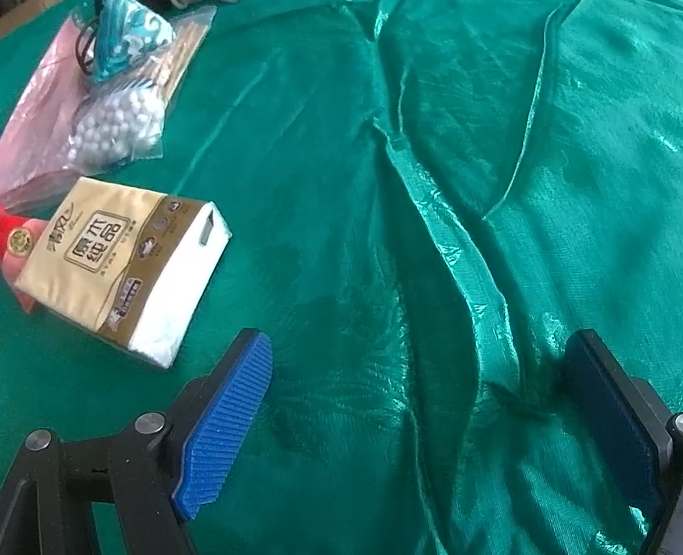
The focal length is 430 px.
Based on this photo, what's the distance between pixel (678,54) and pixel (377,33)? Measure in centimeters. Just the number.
17.5
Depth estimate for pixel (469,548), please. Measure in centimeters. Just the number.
9.2
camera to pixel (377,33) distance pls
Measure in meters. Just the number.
0.205
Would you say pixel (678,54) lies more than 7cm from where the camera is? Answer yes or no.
yes
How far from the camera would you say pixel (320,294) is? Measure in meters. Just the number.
0.136
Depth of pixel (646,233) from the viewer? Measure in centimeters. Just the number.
12.1
